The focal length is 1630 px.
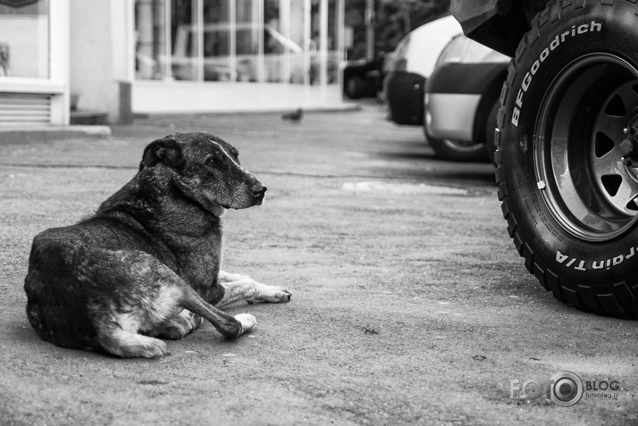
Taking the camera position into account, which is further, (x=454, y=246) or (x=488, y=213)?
(x=488, y=213)

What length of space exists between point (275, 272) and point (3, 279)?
1.68 metres

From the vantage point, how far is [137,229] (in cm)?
742

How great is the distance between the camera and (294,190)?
603 inches

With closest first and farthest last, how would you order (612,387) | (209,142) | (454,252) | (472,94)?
(612,387) → (209,142) → (454,252) → (472,94)

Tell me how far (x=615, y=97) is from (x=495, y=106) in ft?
27.6

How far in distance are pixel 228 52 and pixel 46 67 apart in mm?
21149

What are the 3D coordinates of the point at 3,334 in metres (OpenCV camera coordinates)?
(-1.31, 0.50, 6.75)

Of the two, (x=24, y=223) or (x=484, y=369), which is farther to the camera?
(x=24, y=223)

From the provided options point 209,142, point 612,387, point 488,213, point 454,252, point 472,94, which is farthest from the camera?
point 472,94

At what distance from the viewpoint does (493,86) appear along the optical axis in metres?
16.5

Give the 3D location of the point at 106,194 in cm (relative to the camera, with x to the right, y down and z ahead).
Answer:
(-178, -16, 1370)

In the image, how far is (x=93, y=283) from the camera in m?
6.32

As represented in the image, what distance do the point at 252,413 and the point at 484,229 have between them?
22.9 feet

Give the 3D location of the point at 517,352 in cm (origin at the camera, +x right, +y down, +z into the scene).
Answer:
(81, 57, 664)

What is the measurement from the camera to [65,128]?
22.0m

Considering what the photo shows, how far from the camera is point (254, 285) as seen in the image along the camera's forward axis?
315 inches

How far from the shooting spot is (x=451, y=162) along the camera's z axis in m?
21.7

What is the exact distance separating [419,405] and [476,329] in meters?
1.80

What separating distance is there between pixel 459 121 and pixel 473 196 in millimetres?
1788

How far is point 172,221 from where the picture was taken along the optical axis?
7619 mm

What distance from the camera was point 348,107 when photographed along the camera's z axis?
5413cm

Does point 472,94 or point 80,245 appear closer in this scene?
point 80,245
